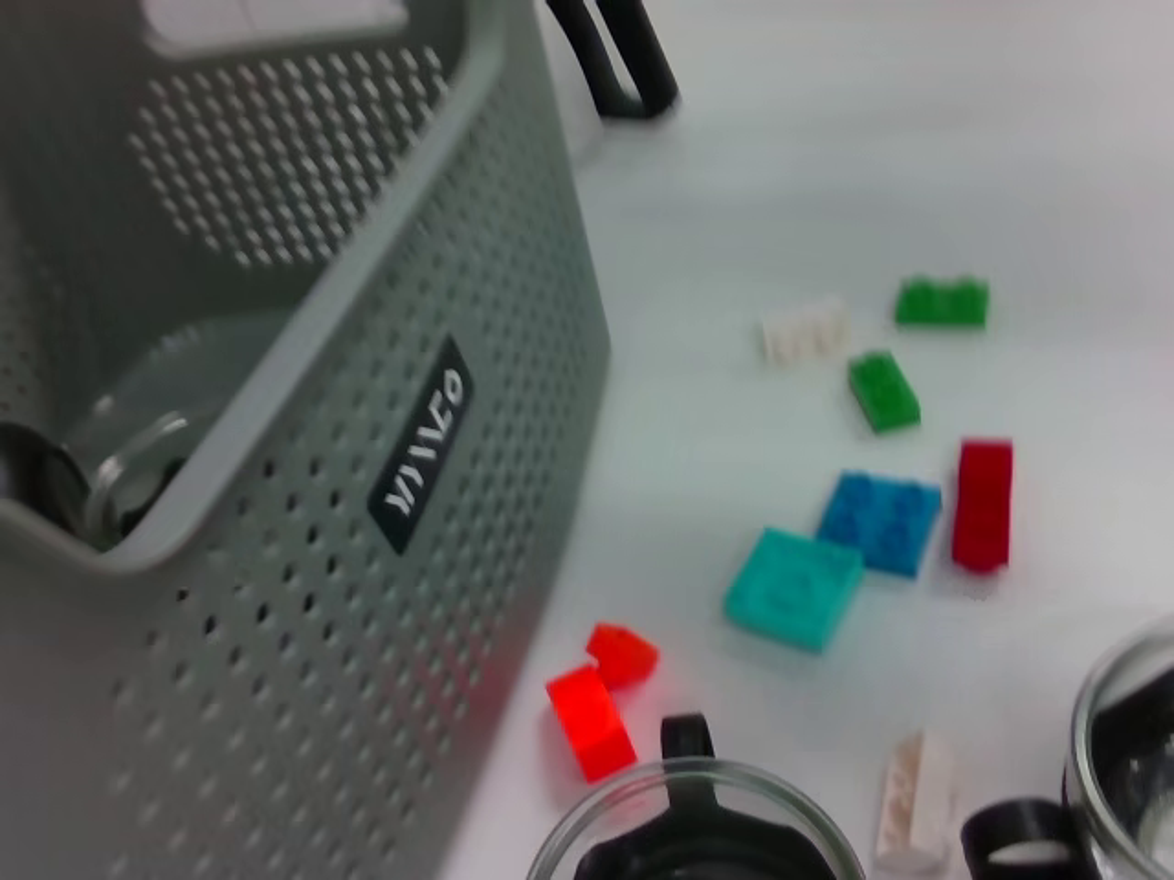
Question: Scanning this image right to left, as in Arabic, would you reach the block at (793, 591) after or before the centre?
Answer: before

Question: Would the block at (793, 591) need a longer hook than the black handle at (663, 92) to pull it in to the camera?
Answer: no

